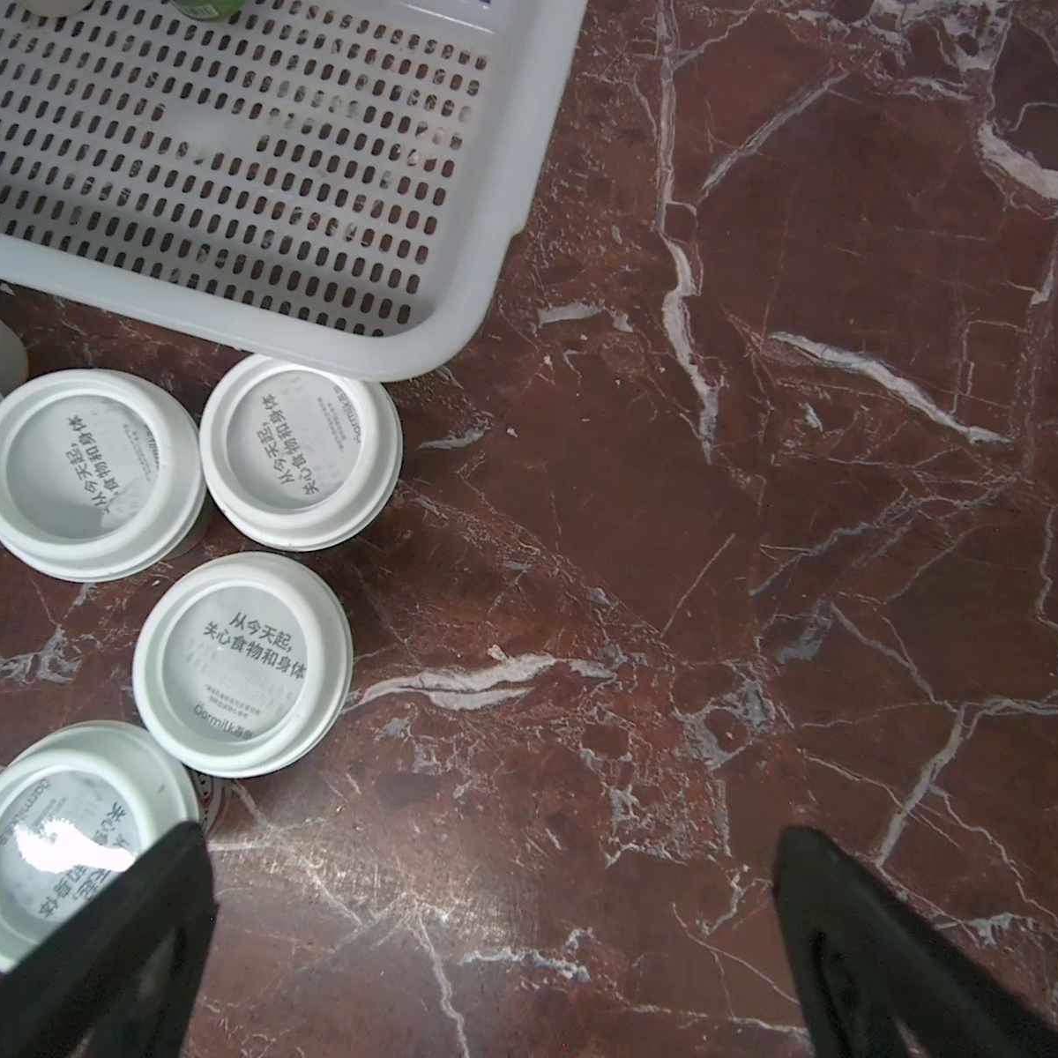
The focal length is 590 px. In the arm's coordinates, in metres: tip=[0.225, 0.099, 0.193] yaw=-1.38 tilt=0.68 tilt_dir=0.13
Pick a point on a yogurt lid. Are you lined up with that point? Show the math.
Yogurt lid: pixel (70, 845)
Going straight down, the gripper lands at: (474, 730)
Gap right in the image ≈ -0.137 m
Gap up in the image ≈ -0.028 m
Image right, in the arm's axes = (cos(yaw), sin(yaw)) = (cos(-1.38), sin(-1.38)) = (0.190, -0.982)
Image up, in the arm's axes = (-sin(yaw), cos(yaw)) = (0.982, 0.190)
Move = gap right × image right + gap up × image up = -0.137 × (0.190, -0.982) + (-0.028) × (0.982, 0.190) = (-0.054, 0.129) m
Target = tip + move = (0.225, 0.099) + (-0.054, 0.129) = (0.171, 0.228) m
Distance to move = √((-0.054)² + 0.129²) = 0.140 m
Lined up (within 0.02 m)? 0.140 ≥ 0.02, so no
